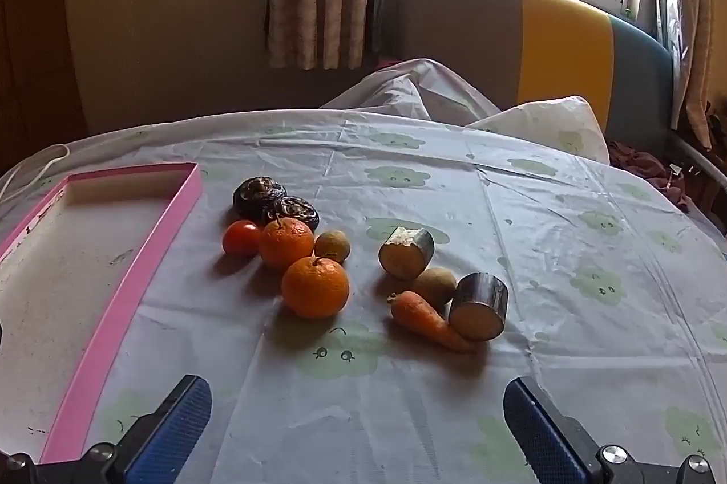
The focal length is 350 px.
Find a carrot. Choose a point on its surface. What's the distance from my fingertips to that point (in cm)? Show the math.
Where the fingertips would meet: at (359, 371), depth ≈ 12.9 cm
Carrot: at (411, 310), depth ≈ 20.4 cm
Forward = object depth - fingertip depth = 20.4 - 12.9 = 7.5 cm
Right of the fingertips ≈ 3.1 cm
Down from the fingertips ≈ -1.6 cm
Distance = sqrt(forward^2 + right^2 + down^2) = sqrt(7.5^2 + 3.1^2 + (-1.6)^2) = 8.3 cm
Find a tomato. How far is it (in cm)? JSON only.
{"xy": [240, 238], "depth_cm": 24.7}
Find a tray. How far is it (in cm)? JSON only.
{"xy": [66, 284], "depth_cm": 21.6}
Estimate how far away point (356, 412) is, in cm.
17.1
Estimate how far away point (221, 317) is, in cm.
21.4
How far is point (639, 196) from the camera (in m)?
0.38
